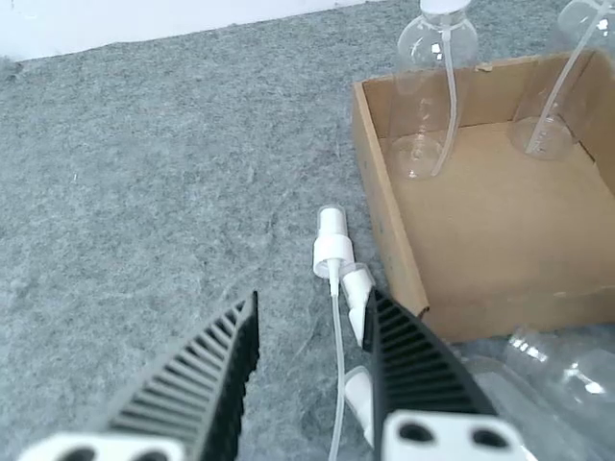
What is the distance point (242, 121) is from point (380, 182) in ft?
0.491

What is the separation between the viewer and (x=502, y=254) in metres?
0.252

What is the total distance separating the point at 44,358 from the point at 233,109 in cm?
21.3

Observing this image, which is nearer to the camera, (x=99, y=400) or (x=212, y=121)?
(x=99, y=400)

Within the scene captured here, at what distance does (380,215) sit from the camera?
0.234 meters

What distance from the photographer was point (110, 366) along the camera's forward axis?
0.761 ft

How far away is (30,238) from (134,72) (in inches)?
6.74

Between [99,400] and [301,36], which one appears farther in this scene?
[301,36]

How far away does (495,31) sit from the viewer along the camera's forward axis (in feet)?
1.231

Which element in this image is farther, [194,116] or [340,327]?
[194,116]

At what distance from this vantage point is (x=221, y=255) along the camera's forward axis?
0.870 ft

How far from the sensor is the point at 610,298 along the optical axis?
19.4 centimetres

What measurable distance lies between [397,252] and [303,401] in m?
0.087

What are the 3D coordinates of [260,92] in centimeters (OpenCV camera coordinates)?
(-3.7, -11.2, 34.8)

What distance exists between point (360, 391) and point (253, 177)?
160 mm

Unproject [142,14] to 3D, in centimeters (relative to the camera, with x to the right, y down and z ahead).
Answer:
(-14.5, -19.2, 38.4)

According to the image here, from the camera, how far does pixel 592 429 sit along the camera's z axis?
0.198 metres

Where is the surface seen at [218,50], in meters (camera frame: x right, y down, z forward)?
(-0.078, -0.161, 0.385)

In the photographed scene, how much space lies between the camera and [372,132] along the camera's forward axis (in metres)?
0.242

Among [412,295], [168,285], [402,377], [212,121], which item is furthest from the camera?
[212,121]

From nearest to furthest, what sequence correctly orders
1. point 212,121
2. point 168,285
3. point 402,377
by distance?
point 402,377 → point 168,285 → point 212,121

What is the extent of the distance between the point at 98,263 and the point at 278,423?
148mm

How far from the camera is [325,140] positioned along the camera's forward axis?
0.314 meters
